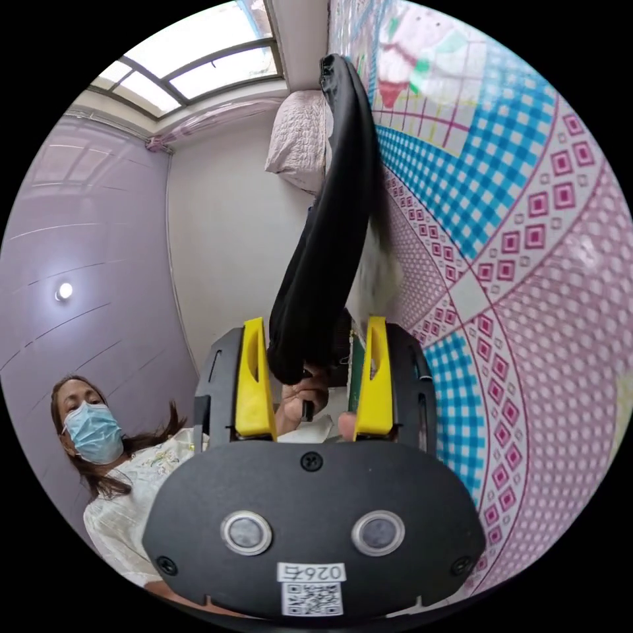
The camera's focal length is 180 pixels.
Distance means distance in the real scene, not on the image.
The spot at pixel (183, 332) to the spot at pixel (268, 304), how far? About 161.4 cm, straight-line.
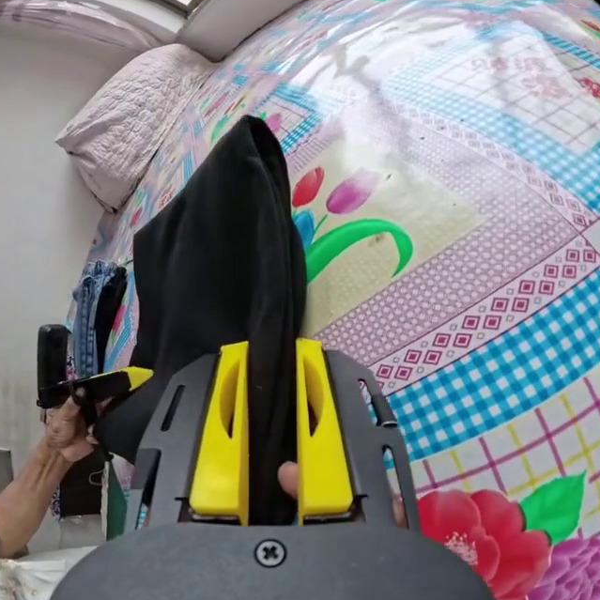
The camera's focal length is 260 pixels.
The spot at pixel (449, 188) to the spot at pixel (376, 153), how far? About 7.7 cm, straight-line.
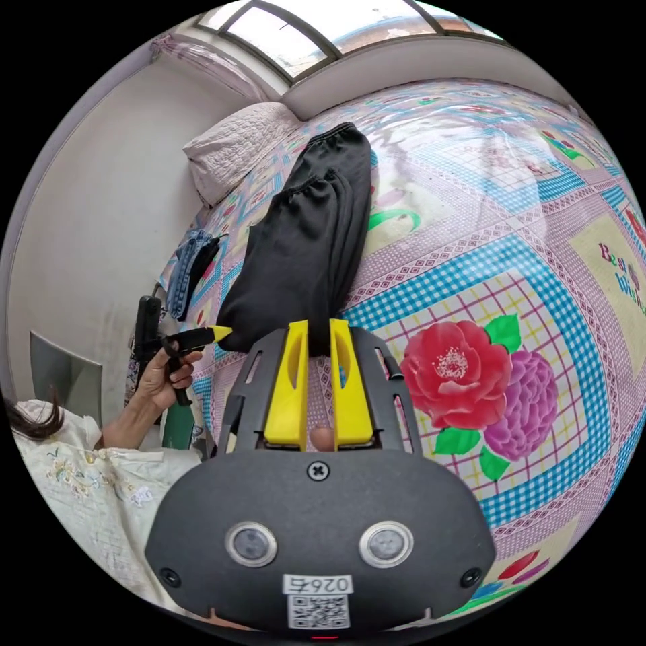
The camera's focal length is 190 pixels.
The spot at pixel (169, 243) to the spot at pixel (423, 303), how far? About 214.7 cm, straight-line.
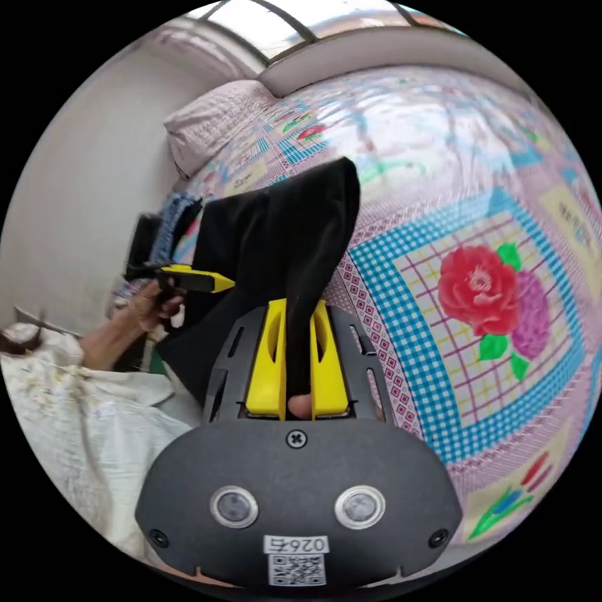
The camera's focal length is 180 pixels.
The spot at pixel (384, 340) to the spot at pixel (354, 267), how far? About 9.6 cm, straight-line.
